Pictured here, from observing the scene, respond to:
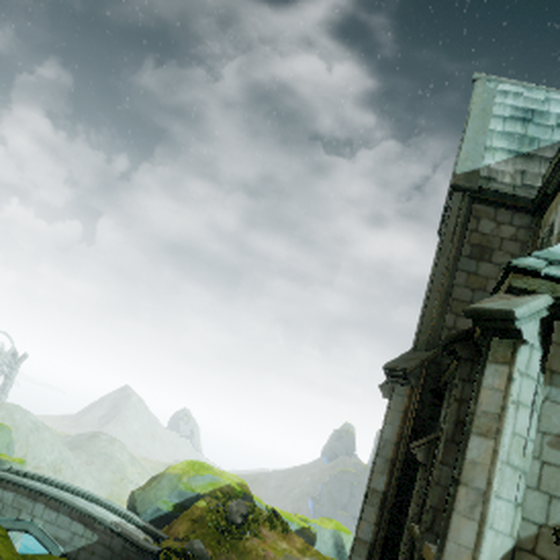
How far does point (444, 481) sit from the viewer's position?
10.9 metres

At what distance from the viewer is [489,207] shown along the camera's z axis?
19.1m

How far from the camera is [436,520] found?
10.8m

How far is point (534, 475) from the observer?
25.7 ft

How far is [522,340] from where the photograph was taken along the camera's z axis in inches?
312

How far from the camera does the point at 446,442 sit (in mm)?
11080

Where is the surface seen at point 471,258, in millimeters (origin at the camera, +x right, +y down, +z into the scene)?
(5325, -714, 18775)

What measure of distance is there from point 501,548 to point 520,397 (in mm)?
1629

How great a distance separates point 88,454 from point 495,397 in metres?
77.7

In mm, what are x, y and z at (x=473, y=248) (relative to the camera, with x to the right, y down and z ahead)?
(5410, -1006, 18848)

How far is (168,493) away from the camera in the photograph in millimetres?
35924

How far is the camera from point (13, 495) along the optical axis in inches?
1186

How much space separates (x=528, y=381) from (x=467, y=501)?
5.07 feet

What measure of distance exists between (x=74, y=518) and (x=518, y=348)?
1044 inches

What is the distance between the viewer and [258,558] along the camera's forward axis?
32.5 meters

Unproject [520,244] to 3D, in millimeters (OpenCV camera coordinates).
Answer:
(6667, -1113, 18705)

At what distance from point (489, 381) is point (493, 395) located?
0.19 meters
